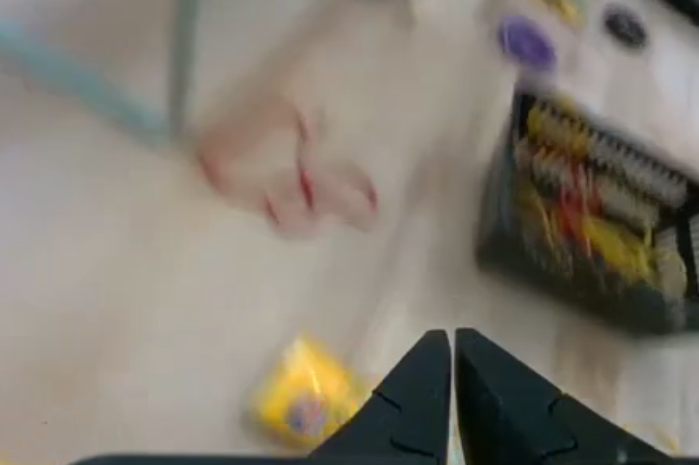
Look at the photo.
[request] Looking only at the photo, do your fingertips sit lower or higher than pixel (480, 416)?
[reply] Higher.
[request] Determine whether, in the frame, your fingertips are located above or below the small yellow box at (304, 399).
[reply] Above.
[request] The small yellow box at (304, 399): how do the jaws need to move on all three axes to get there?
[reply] 4.9 cm left, 6.1 cm down, 6.7 cm forward.
